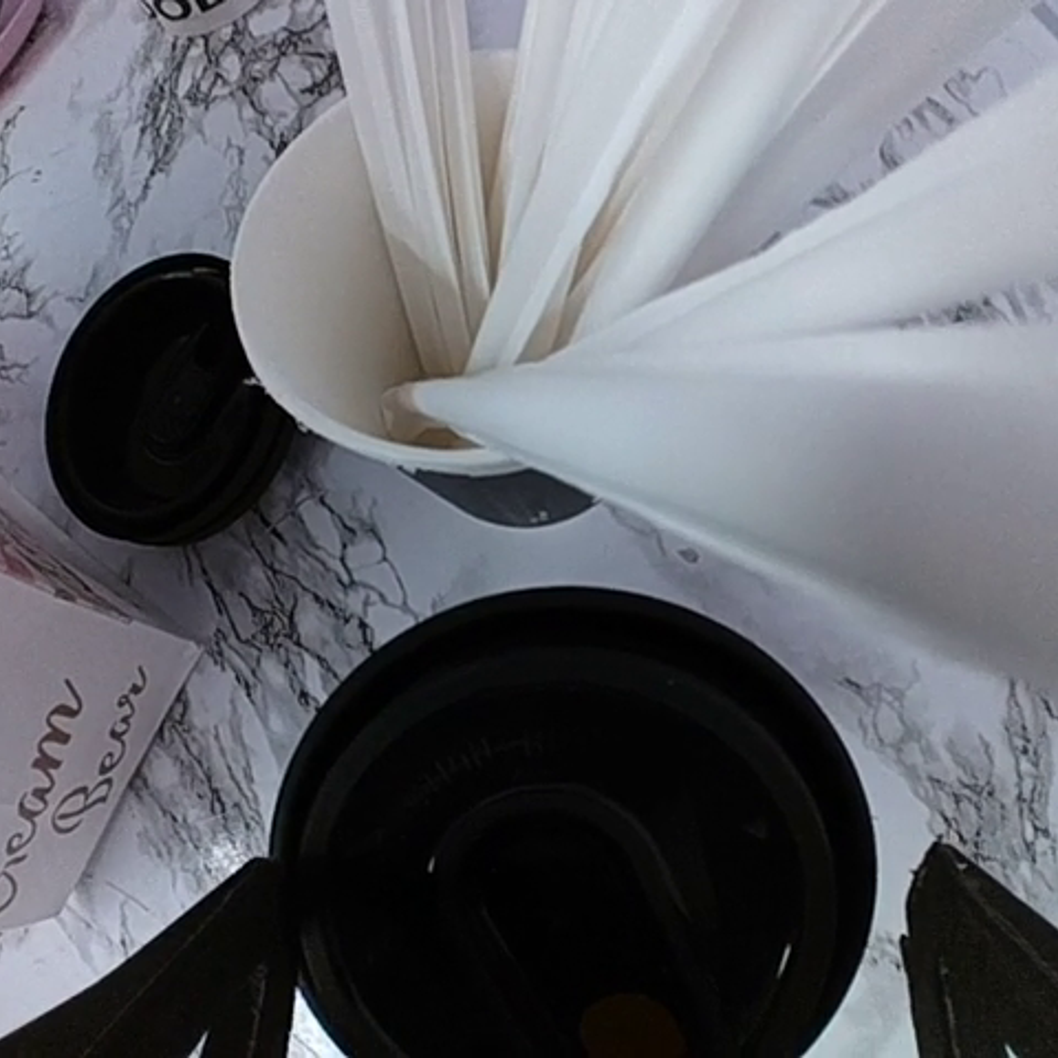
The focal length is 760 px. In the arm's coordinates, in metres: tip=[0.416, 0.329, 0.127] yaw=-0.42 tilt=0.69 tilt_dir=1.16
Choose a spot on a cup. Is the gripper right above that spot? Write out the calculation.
Cup: at (320, 318)
Going straight down, the gripper lands at: (603, 908)
Error right in the image ≈ -0.055 m
Error up in the image ≈ 0.101 m
Image right, in the arm's axes = (cos(yaw), sin(yaw)) = (cos(-0.42), sin(-0.42)) = (0.913, -0.408)
Image up, in the arm's axes = (-sin(yaw), cos(yaw)) = (0.408, 0.913)
Move = error right * image right + error up * image up = -0.055 * (0.913, -0.408) + 0.101 * (0.408, 0.913) = (-0.009, 0.115) m
Target = tip + move = (0.416, 0.329) + (-0.009, 0.115) = (0.407, 0.444) m
Length of the move = sqrt((-0.009)^2 + 0.115^2) = 0.115 m
Lined up (within 0.02 m)? 0.115 >= 0.02, so no
